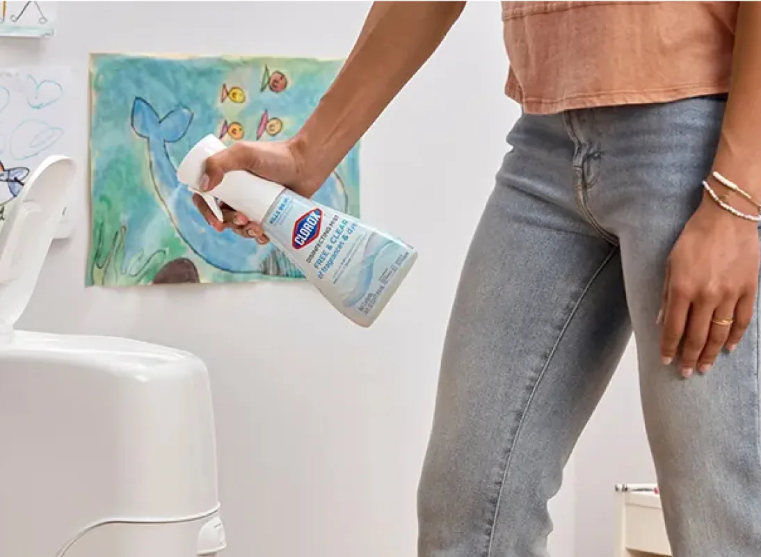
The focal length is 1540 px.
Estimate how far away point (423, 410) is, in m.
2.19
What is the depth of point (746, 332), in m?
1.26
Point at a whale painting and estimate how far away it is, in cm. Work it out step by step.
Pixel: (162, 138)
Edges: (87, 282), (285, 58)
Size in pixels = √((285 - 87)² + (282 - 58)²) = 299 px
Physical size ≈ 38.0 cm
Distance = focal length · physical size / size in pixels = 1540 · 38.0 / 299 = 195.7 cm
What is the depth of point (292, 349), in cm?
206.8
